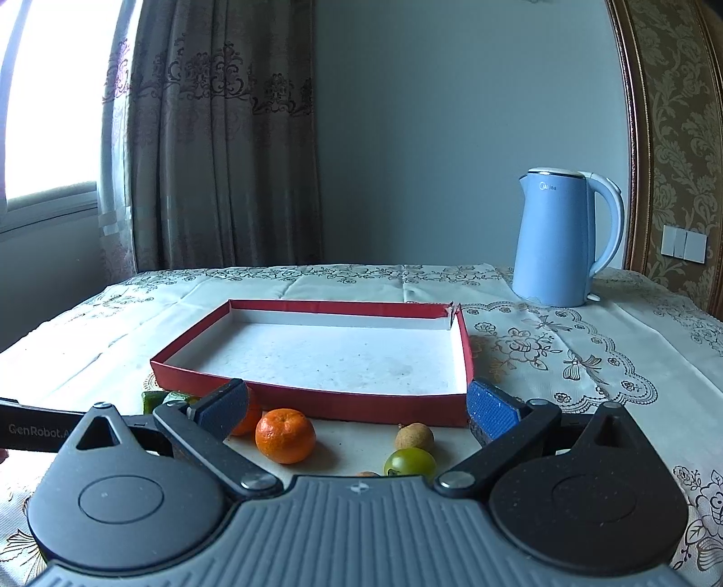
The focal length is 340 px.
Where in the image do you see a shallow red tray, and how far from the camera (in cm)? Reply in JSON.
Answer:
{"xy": [289, 400], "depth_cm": 27.0}

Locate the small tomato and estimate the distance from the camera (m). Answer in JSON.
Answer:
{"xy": [410, 463], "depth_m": 0.194}

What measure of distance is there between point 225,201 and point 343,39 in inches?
35.42

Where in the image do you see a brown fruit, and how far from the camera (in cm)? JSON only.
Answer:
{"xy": [415, 437], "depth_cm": 22.2}

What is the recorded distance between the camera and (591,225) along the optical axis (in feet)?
1.511

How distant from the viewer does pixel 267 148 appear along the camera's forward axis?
1.200 m

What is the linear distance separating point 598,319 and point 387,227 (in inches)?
38.92

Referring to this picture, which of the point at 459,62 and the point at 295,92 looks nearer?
the point at 459,62

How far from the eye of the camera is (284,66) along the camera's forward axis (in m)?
1.115

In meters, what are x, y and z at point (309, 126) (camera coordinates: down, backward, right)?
(-0.756, -1.317, -0.216)

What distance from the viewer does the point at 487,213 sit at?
113.6cm

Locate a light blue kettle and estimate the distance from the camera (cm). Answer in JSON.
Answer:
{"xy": [561, 239], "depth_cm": 47.7}

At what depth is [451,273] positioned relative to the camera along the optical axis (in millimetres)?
689

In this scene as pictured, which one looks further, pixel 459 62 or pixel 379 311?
pixel 459 62

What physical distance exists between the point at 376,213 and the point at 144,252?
0.882 metres

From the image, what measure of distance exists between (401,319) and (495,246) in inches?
34.63

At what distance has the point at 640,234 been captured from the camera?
2.361 ft

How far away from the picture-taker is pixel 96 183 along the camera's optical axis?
75.9 centimetres

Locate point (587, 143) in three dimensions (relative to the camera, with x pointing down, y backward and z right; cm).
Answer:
(-49.8, -80.1, 72.0)

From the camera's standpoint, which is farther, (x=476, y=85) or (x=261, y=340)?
(x=476, y=85)

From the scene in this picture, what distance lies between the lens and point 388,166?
1.254m
